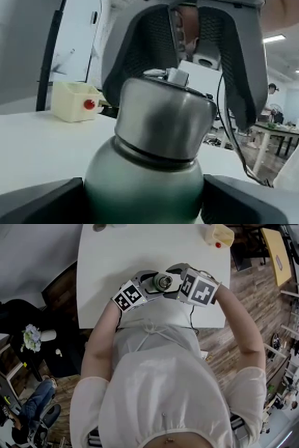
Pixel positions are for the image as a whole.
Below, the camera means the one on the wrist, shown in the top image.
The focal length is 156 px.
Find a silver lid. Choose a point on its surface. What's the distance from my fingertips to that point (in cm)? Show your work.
Where the fingertips would meet: pixel (151, 170), depth ≈ 11.0 cm
Silver lid: pixel (163, 119), depth ≈ 7.7 cm
Ahead = object depth - fingertip depth = 7.7 - 11.0 = -3.3 cm
Right of the fingertips ≈ 0.3 cm
Down from the fingertips ≈ -4.3 cm
Distance = √(ahead² + right² + down²) = √((-3.3)² + 0.3² + (-4.3)²) = 5.4 cm
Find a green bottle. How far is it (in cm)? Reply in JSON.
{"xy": [142, 218], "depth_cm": 7.1}
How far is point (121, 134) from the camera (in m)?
0.088
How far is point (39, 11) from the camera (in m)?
0.857
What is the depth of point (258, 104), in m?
0.075
